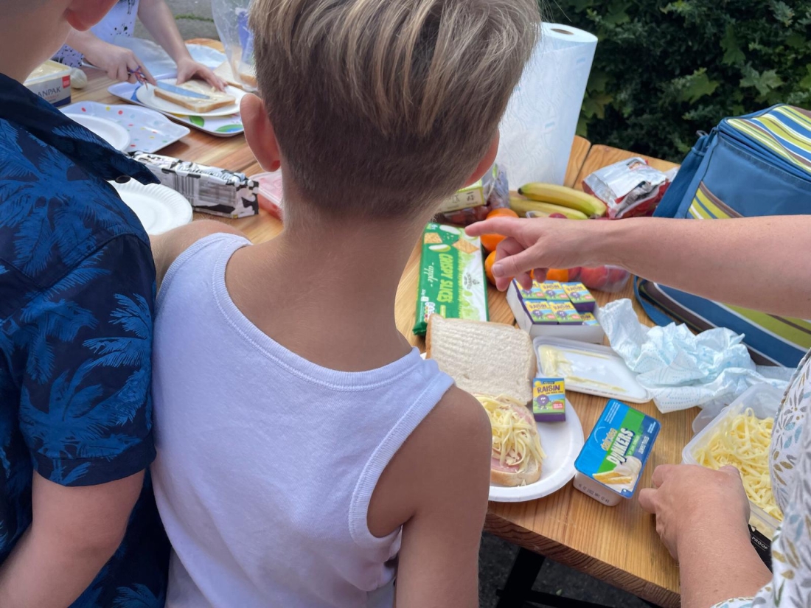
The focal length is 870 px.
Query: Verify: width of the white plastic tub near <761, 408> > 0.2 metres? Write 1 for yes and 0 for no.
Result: 0
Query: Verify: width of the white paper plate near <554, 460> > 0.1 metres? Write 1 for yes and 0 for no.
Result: 1
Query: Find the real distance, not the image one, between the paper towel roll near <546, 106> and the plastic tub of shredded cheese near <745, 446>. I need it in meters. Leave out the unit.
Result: 0.545
